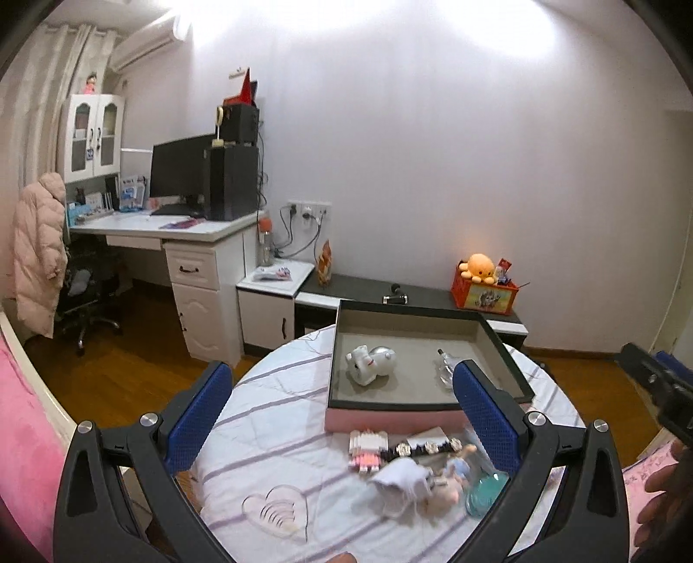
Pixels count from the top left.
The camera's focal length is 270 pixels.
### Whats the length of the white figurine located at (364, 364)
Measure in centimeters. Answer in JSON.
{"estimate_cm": 6.9}

